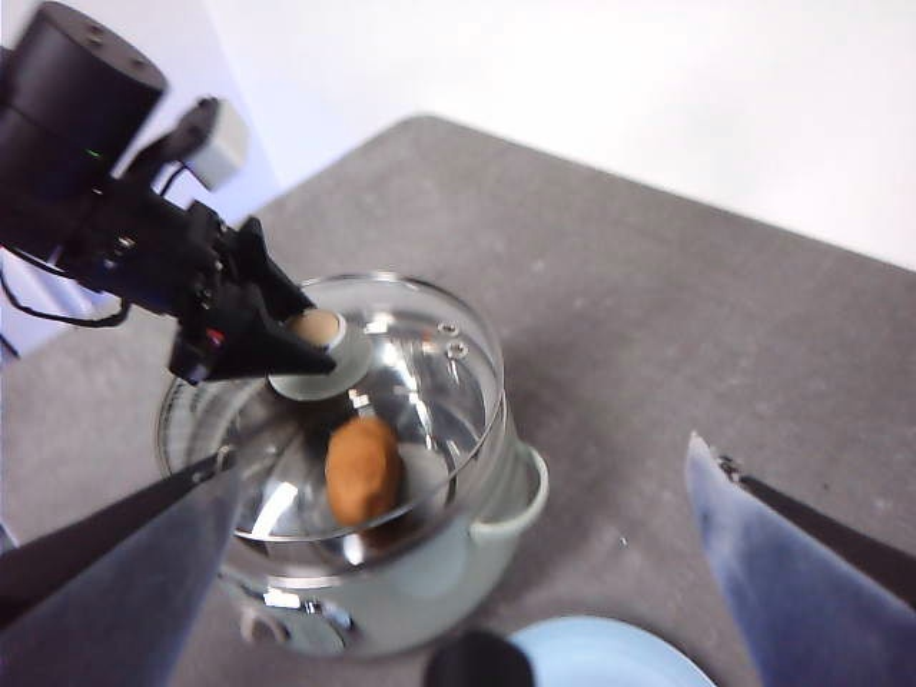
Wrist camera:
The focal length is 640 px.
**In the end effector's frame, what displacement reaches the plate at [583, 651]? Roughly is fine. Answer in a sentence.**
Expressed in the hand's own frame, the displacement to the plate is 8 centimeters to the right, 29 centimeters down and 23 centimeters forward.

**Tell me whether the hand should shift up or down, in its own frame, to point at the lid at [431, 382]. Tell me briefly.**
Move the gripper down.

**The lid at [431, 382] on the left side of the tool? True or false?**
true

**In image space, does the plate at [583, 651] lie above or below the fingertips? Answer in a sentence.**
The plate at [583, 651] appears below the fingertips in the frame.

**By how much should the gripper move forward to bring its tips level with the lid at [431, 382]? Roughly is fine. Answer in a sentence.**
In the gripper's forward direction, the gap from the tips to the lid at [431, 382] measures 38 centimeters.

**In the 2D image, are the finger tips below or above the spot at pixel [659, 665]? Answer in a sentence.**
The finger tips appear above the spot at pixel [659, 665] in the 2D image.

